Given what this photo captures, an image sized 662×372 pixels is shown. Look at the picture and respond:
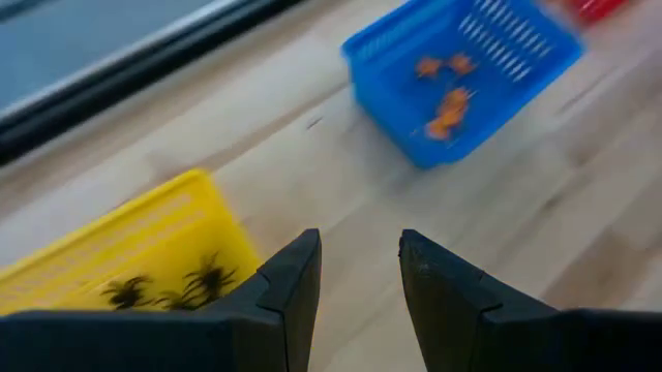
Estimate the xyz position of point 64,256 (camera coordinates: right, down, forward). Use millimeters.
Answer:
(-149, 38, 183)

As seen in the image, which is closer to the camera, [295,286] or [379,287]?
[295,286]

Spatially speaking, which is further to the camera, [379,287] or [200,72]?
[200,72]

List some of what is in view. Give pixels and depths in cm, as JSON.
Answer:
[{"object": "blue basket", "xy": [465, 62], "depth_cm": 29.7}, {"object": "yellow basket", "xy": [125, 253], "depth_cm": 21.4}]

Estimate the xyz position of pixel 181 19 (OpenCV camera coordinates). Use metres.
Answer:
(-0.131, -0.146, 0.287)

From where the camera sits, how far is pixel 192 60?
281 mm

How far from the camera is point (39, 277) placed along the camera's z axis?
184 millimetres

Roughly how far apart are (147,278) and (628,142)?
15.87 inches

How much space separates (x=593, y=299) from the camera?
0.246 metres

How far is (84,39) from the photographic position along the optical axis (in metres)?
0.277

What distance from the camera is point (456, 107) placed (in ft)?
0.921

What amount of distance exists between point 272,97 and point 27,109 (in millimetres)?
177

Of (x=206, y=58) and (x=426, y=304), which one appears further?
(x=206, y=58)

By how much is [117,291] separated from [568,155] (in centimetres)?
36.1

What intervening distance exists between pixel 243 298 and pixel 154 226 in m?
0.176

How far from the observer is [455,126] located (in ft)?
0.906

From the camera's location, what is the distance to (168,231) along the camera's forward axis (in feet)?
0.733

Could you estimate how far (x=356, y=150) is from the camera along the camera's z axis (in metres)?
0.269
